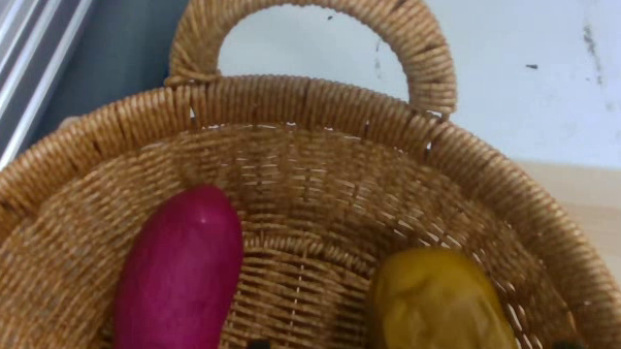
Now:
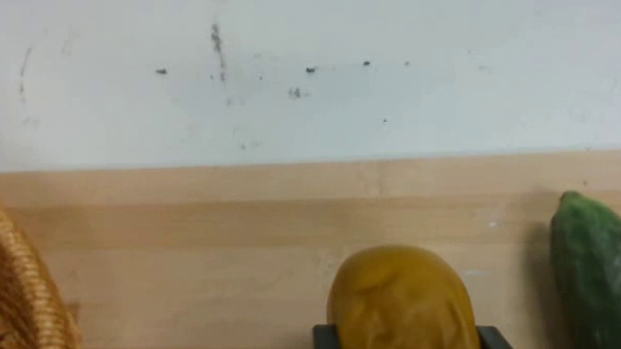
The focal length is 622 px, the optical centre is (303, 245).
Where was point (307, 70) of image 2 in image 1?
out of view
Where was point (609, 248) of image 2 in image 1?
out of view
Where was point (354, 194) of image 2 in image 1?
out of view
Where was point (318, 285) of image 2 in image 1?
out of view
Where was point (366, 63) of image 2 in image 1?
out of view
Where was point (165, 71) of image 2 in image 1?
[537, 68]
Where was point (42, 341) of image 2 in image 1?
out of view
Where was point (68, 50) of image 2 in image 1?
hidden
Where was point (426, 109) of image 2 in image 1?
out of view
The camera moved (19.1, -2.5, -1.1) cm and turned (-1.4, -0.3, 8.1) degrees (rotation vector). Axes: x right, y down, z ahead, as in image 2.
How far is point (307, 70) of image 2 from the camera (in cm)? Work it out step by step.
Same point in image 1: out of view, so can't triangulate
Depth by eye: about 33.8 cm
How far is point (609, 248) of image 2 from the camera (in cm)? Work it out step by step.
Same point in image 1: out of view, so can't triangulate
Depth by eye: about 24.0 cm
